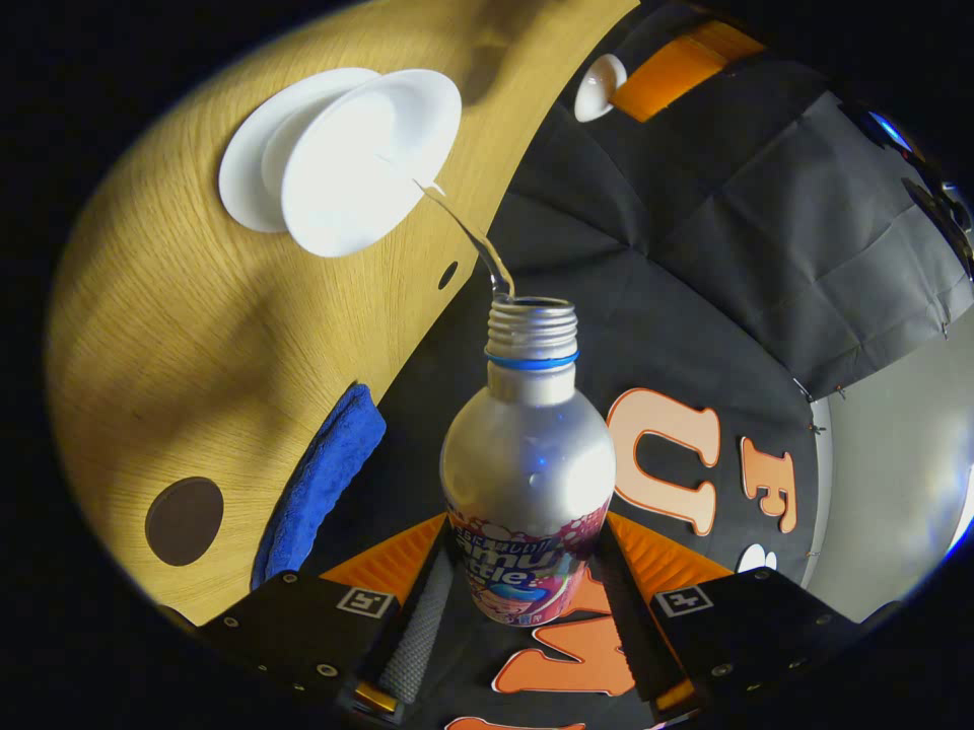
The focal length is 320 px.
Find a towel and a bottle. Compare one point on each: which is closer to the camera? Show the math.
Towel: pixel (345, 439), depth ≈ 27.7 cm
Bottle: pixel (526, 464), depth ≈ 8.6 cm
Depths: 8.6 < 27.7
Closer: bottle
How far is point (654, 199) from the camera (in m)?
0.56
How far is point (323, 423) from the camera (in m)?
0.25
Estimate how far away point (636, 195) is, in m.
0.57
